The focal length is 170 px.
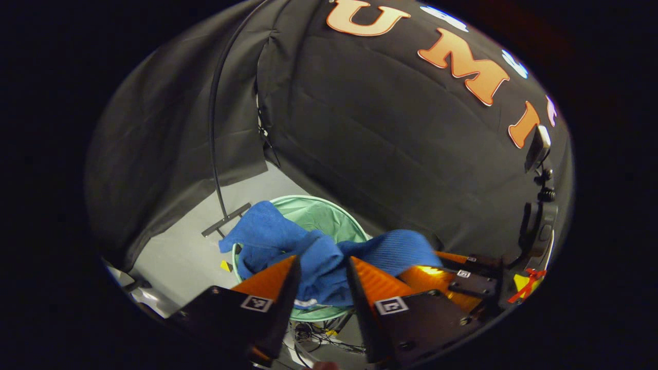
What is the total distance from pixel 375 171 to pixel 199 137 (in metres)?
0.844

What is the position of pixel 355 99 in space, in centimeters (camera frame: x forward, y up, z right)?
(56.6, 40.2, 11.2)

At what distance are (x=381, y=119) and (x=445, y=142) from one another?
28.1 centimetres

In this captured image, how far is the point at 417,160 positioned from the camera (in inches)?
24.07

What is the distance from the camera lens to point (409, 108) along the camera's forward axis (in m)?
0.493

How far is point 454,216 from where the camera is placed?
68.1 centimetres

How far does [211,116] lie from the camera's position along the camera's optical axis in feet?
0.919

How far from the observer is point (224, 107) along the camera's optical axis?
21.87 inches

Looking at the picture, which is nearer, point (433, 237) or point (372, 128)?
point (372, 128)

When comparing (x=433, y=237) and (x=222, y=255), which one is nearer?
(x=222, y=255)

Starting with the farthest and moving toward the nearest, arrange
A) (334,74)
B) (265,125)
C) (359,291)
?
(265,125), (334,74), (359,291)

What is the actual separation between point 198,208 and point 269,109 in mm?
699

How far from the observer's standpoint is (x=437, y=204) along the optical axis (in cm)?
69.1

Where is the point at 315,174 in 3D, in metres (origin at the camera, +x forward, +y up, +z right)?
(0.929, 0.088, -0.072)

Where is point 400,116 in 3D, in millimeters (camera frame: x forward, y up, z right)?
(531, 313, 279)

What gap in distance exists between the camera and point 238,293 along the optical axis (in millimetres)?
65

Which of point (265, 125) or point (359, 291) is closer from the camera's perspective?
point (359, 291)

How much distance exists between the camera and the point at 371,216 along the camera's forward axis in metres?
0.941

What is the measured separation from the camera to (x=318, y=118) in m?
0.693

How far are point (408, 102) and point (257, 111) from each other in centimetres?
71.6

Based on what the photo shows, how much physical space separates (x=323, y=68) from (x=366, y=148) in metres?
0.453

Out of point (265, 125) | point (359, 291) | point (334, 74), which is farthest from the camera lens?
point (265, 125)

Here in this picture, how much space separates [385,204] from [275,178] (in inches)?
25.10
